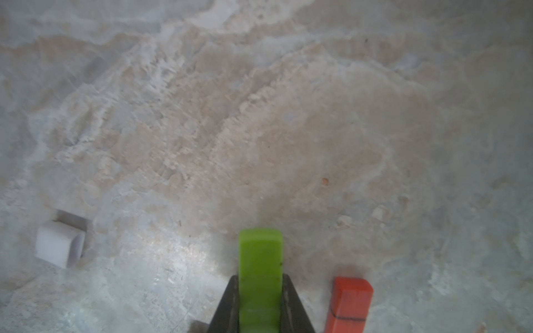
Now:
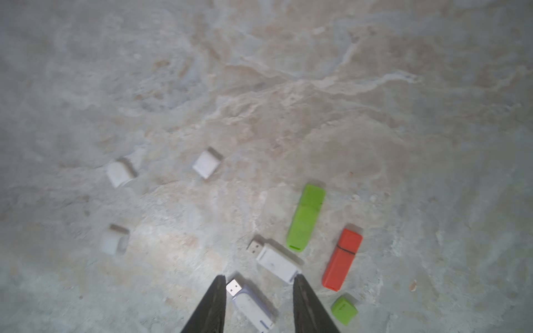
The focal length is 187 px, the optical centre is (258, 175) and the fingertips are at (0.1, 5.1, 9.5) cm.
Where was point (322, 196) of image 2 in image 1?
[278, 251]
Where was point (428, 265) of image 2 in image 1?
[505, 295]
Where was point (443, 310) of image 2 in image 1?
out of view
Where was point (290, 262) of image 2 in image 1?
out of view
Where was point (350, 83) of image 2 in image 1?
out of view
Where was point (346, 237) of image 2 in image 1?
[342, 300]
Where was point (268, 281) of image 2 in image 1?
out of view
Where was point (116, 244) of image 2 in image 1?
out of view
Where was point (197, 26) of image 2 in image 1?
out of view
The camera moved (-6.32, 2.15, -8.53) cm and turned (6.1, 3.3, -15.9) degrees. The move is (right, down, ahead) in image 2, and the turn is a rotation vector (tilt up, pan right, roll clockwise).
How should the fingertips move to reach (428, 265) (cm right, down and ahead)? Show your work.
Same point in image 1: (505, 295)
Lens distortion: small
With the camera's turn undone = (505, 295) rotated by (-6.1, -3.3, 15.9) degrees = (454, 381)
Parallax in y = 381 - 265 = 116 px
Pixels from centre = 381 - 175 = 206 px
Depth = (focal length * move down - pixels from centre * move ahead) / parallax = (187 * 2.15 - 206 * (-8.53)) / 116 = (402.05 - (-1757.18)) / 116 = 2159.23 / 116 = 18.6 cm
Right of the camera ~ 16.9 cm
Down from the camera ~ 8.3 cm
Offset = (right, down, depth) - fingertips = (16.9, 8.3, 18.6) - (0.1, 5.1, 9.5) = (16.8, 3.2, 9.1) cm
If I closed now, would that point be between the fingertips? no
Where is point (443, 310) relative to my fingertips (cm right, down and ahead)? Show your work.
Same point in image 1: out of view, so can't triangulate
Estimated depth ~ 18.8 cm
Right of the camera ~ 18.6 cm
Down from the camera ~ 12.6 cm
Offset = (right, down, depth) - fingertips = (18.6, 12.6, 18.8) - (0.1, 5.1, 9.5) = (18.5, 7.5, 9.3) cm
If I closed now, would that point be between the fingertips? no
